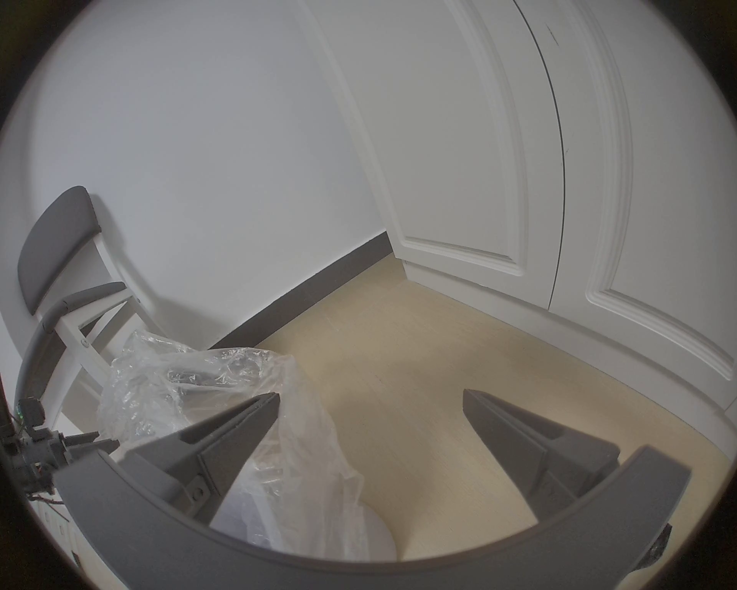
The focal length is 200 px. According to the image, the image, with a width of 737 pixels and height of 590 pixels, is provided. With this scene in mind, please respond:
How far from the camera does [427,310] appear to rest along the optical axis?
480 mm

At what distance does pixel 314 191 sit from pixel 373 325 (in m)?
0.450

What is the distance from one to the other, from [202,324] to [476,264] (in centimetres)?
76.4

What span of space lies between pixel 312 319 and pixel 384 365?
0.325 meters

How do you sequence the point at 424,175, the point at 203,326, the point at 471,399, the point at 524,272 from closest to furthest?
the point at 471,399
the point at 524,272
the point at 424,175
the point at 203,326

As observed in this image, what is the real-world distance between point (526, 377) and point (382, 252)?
25.04 inches

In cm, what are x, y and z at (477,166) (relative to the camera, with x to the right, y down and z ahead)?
(14.8, -17.6, 21.8)

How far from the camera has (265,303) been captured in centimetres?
61.2

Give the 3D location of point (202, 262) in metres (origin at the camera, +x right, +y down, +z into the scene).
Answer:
(-0.482, -0.099, 0.467)

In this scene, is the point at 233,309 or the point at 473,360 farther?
the point at 233,309

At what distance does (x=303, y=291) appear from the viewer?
0.666 metres

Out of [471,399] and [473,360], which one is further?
[473,360]

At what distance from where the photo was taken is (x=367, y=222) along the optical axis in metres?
0.707

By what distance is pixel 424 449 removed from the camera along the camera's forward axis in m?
0.245

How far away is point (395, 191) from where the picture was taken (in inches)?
15.36

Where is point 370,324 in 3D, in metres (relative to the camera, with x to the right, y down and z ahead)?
(0.008, 0.072, 0.515)

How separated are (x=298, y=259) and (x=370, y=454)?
1.857 ft

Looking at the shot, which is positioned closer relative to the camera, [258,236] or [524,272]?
[524,272]

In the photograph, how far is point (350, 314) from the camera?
22.93 inches

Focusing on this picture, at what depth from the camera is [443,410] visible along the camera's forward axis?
282 millimetres

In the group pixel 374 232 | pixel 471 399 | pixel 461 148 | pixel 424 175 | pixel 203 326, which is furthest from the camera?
pixel 374 232

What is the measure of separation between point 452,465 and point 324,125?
2.864 feet

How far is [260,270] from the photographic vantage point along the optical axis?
1.877 ft
